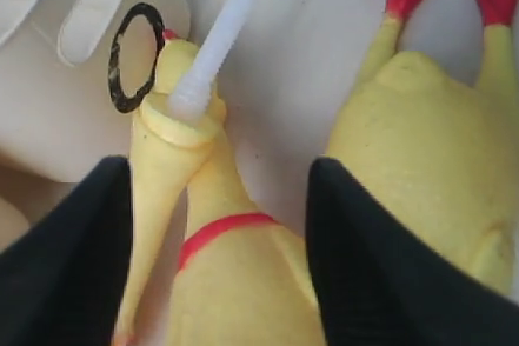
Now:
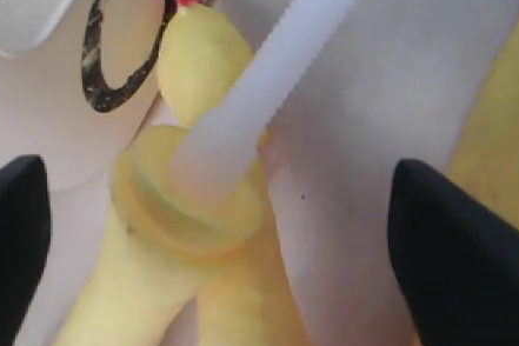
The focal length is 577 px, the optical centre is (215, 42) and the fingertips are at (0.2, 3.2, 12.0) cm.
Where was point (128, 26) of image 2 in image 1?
[135, 57]
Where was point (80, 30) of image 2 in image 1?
[107, 54]
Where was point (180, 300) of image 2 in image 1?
[179, 183]
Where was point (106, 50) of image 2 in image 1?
[122, 70]
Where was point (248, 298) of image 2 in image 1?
[216, 178]
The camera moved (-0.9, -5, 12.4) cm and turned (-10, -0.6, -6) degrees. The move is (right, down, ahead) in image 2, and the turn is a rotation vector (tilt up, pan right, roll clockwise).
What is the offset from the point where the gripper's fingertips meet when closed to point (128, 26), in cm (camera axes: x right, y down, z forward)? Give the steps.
Same point in image 1: (135, 57)
Lens distortion: small
Corrected for the turn = (135, 57) rotated by (10, 0.6, 6) degrees = (144, -52)
Parallax in y = -52 − 26 = -78 px
Pixels from centre = -52 − 42 = -94 px
Depth = (focal length × move down − pixels from centre × move ahead) / parallax = (577 × (-5) − (-94) × 12.4) / (-78) = (-2885 − (-1165.6)) / (-78) = -1719.4 / (-78) = 22.0 cm
Right of the camera = (x − centre x) × depth / focal length = (128 − 215) × 22.0 / 577 = -3.3 cm
Down from the camera = (y − centre y) × depth / focal length = (26 − 42) × 22.0 / 577 = -0.6 cm
From the fingertips = (right, down, depth) − fingertips = (-3.3, -0.6, 22.0) − (0.2, 3.2, 12.0) = (-3.5, -3.8, 10.0) cm
Between the fingers? no
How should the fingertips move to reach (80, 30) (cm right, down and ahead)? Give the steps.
Same point in image 1: (107, 54)
Lens distortion: small
Corrected for the turn = (107, 54) rotated by (10, 0.6, 6) degrees = (116, -58)
Parallax in y = -58 − 30 = -88 px
Pixels from centre = -58 − 42 = -100 px
Depth = (focal length × move down − pixels from centre × move ahead) / parallax = (577 × (-5) − (-100) × 12.4) / (-88) = (-2885 − (-1240)) / (-88) = -1645 / (-88) = 18.7 cm
Right of the camera = (x − centre x) × depth / focal length = (80 − 215) × 18.7 / 577 = -4.4 cm
Down from the camera = (y − centre y) × depth / focal length = (30 − 42) × 18.7 / 577 = -0.4 cm
From the fingertips = (right, down, depth) − fingertips = (-4.4, -0.4, 18.7) − (0.2, 3.2, 12.0) = (-4.6, -3.6, 6.7) cm
Between the fingers? no
